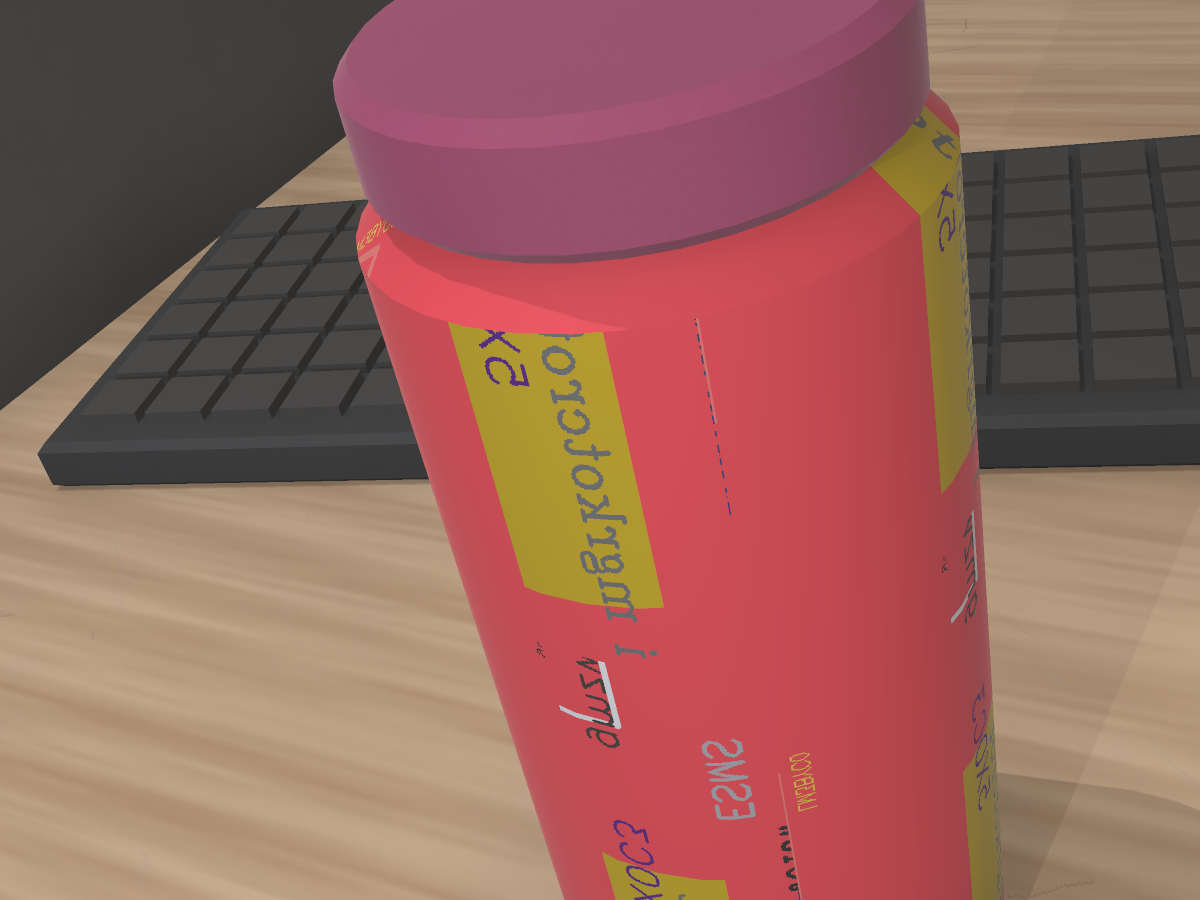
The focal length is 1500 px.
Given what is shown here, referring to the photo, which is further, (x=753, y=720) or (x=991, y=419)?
(x=991, y=419)

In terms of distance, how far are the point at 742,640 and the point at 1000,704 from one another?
0.122 m

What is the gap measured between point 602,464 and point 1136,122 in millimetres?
343

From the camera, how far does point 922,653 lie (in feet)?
0.576

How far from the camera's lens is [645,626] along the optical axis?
6.42 inches

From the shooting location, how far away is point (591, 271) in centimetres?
14.2

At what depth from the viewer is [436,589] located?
1.068ft

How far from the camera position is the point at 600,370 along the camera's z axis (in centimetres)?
14.4

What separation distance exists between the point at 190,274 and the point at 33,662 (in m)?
0.152

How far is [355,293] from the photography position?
0.416 m

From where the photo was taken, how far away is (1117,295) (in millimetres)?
337

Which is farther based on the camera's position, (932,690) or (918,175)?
(932,690)

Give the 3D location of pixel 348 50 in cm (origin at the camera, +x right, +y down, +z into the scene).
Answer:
(-2.7, -4.2, 15.9)

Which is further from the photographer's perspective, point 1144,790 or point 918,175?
point 1144,790

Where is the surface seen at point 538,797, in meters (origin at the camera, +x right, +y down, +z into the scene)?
(-0.008, 0.047, 0.204)

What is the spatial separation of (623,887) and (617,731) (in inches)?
1.26

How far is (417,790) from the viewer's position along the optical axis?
0.913 feet
